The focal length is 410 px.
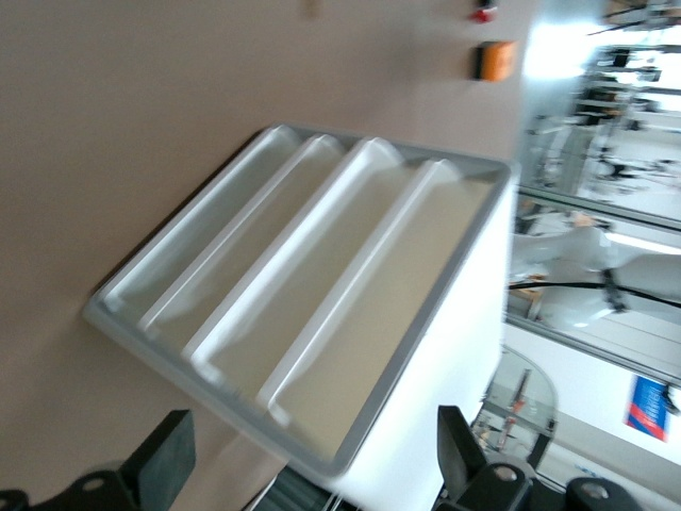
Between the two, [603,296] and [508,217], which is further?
[603,296]

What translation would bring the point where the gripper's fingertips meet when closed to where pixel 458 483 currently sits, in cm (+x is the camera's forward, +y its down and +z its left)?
(-4.5, 0.3, -4.4)

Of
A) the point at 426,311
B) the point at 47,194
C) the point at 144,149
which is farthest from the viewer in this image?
the point at 144,149

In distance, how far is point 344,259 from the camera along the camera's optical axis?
1.124 ft

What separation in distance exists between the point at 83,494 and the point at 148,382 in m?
0.40

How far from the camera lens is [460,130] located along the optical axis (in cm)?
102.1

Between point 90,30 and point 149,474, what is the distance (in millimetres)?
338

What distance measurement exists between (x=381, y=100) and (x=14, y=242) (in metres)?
0.55

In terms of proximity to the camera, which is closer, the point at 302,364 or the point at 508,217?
the point at 302,364

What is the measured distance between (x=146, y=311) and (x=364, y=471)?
0.24 metres

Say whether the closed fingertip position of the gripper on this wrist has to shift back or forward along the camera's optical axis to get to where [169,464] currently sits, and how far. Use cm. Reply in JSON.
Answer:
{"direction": "back", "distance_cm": 3.5}

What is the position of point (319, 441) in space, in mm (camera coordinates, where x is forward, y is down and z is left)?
(248, 109, 14)

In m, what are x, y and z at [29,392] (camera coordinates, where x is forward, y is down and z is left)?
(0.355, 0.115, 0.273)

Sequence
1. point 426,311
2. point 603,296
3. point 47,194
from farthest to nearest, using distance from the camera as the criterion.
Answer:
point 603,296
point 47,194
point 426,311

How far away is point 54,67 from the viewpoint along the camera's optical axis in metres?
0.30

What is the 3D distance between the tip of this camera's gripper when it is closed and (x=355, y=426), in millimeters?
90

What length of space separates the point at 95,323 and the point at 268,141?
0.844 feet

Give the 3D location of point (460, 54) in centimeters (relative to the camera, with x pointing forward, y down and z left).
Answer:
(88.6, -44.4, -25.2)

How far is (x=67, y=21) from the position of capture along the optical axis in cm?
30.1

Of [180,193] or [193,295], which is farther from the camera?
[180,193]

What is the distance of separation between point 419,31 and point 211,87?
463 millimetres

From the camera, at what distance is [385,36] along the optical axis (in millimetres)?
638

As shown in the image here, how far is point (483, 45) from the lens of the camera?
0.93 meters

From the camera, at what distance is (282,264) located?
13.41 inches

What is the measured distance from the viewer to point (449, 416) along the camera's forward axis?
0.14 metres

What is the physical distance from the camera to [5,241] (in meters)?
0.31

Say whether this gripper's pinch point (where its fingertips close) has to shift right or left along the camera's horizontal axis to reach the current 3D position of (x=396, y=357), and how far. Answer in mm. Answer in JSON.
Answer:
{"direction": "right", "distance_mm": 44}
